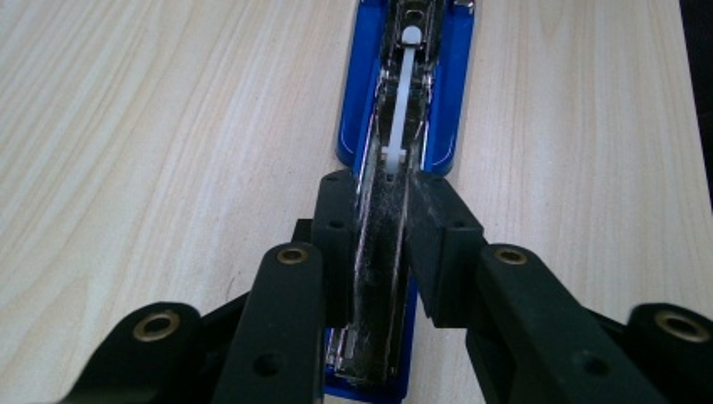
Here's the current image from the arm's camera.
Which is closer to the camera if you compare the spot at (187, 320) and the spot at (412, 238)?
(1) the spot at (187, 320) (2) the spot at (412, 238)
Answer: 1
Where along the depth axis is the spot at (155, 53), counting from the camera?
(1) 104.5 cm (2) 58.7 cm (3) 32.9 cm (4) 18.5 cm
Answer: 4
Depth of the spot at (422, 116) from the viewer?
(1) 12.0 cm (2) 6.3 cm (3) 22.6 cm (4) 3.4 cm
Answer: 1
How far away from the viewer does the spot at (338, 125) sit?
(1) 23.5 cm (2) 10.3 cm (3) 35.5 cm (4) 15.5 cm
Answer: 4
How far is the spot at (567, 120) from me, looking through this camera?
(1) 16.4 cm (2) 11.1 cm (3) 7.5 cm
Answer: 1
Taking 10 cm as the threshold, is the spot at (335, 81) beyond it from the camera?
(1) No (2) Yes
Answer: 2
How far do you reckon the spot at (335, 81) is from the spot at (155, 53)?
(1) 20.8 cm (2) 9.5 cm
Answer: 2
